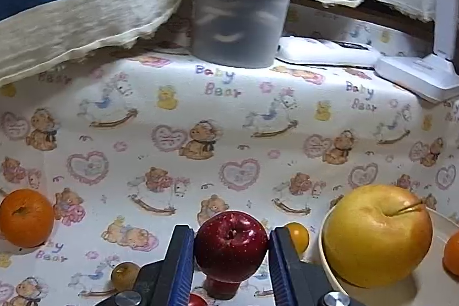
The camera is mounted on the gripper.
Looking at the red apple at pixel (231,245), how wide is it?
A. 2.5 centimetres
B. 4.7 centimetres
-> A.
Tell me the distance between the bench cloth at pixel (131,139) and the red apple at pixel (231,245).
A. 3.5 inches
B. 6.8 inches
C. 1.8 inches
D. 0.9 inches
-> B.
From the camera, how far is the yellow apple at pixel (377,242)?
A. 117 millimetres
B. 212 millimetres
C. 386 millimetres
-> B.
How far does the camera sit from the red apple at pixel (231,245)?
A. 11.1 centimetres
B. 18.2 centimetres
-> A.
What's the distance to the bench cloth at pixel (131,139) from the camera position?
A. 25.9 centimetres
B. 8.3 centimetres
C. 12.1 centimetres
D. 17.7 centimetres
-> A.
